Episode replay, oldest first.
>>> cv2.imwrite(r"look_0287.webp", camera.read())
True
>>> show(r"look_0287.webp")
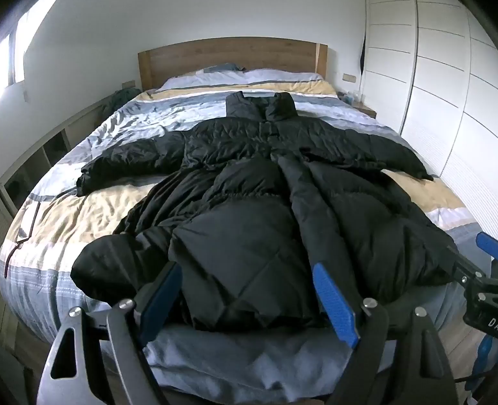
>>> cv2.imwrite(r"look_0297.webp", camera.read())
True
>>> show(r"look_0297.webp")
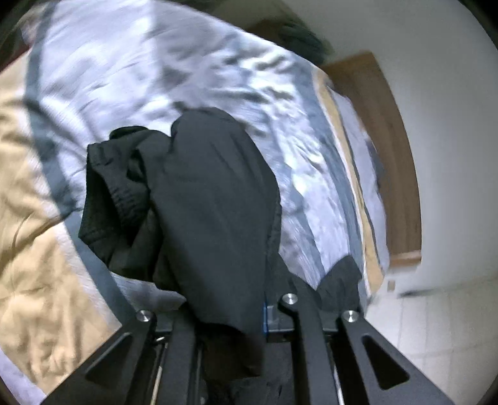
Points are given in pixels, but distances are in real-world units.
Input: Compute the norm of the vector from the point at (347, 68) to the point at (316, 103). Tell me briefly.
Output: Close to 94.8 cm.
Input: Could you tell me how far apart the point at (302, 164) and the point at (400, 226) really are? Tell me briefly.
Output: About 150.6 cm.
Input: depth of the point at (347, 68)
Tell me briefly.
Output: I'd say 116.5 cm.
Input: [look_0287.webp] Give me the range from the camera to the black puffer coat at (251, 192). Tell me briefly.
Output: Roughly 30.9 cm from the viewpoint.
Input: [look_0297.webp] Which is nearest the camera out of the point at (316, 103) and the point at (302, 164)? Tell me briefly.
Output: Closer: the point at (302, 164)
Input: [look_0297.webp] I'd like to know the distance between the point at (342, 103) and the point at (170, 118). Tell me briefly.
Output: About 121.4 cm.
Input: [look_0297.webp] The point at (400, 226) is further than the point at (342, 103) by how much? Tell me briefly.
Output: by 29.7 cm
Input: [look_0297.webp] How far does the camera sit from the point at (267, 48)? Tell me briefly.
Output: 42.4 cm from the camera.
